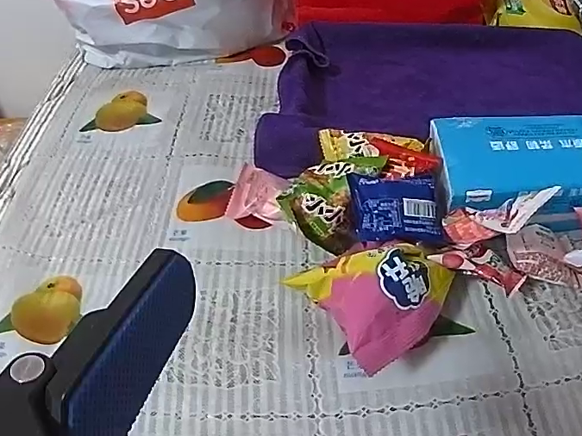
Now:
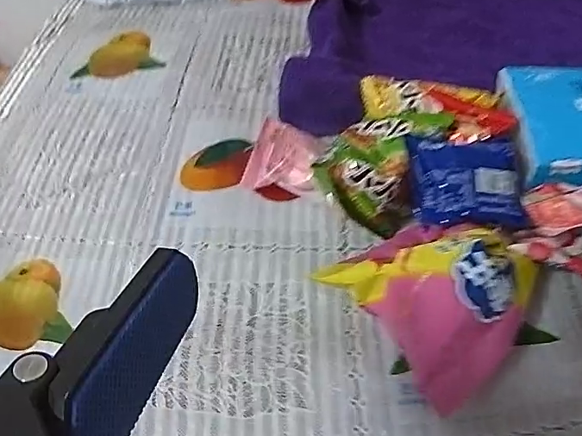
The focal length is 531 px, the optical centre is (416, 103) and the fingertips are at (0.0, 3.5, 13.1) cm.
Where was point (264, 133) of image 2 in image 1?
[242, 176]
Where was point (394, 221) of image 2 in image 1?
[344, 241]
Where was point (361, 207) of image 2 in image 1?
[316, 229]
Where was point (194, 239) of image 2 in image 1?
[189, 258]
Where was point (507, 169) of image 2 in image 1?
[428, 198]
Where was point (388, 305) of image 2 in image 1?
[333, 300]
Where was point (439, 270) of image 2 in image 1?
[367, 270]
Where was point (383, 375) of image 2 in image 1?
[333, 355]
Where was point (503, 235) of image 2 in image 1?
[425, 248]
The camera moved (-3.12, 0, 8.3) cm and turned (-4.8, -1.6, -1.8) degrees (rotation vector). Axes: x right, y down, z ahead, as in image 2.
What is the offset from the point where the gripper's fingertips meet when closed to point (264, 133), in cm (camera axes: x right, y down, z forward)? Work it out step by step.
Match in image 1: (242, 176)
Lens distortion: small
Without the rotation = (242, 176) rotated by (4.8, 1.6, 1.8) degrees = (258, 125)
Shift in y = 125 − 133 = -8 px, too small to triangulate
Depth ≈ 32.1 cm
Right of the camera ≈ -9.5 cm
Down from the camera ≈ 1.9 cm
From the fingertips = (right, down, depth) − fingertips = (-9.5, 1.9, 32.1) − (0.0, 3.5, 13.1) = (-9.5, -1.6, 19.0) cm
Would closing now pinch that exact spot? no
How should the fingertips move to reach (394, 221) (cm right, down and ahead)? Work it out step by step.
Match in image 1: (344, 241)
Lens distortion: too large to triangulate
Depth ≈ 27.7 cm
Right of the camera = (x − centre x) × depth ÷ focal length = (394 − 416) × 27.7 ÷ 531 = -1.1 cm
Down from the camera = (y − centre y) × depth ÷ focal length = (221 − 103) × 27.7 ÷ 531 = 6.2 cm
From the fingertips = (right, down, depth) − fingertips = (-1.1, 6.2, 27.7) − (0.0, 3.5, 13.1) = (-1.1, 2.7, 14.6) cm
Would closing now pinch that exact spot? no
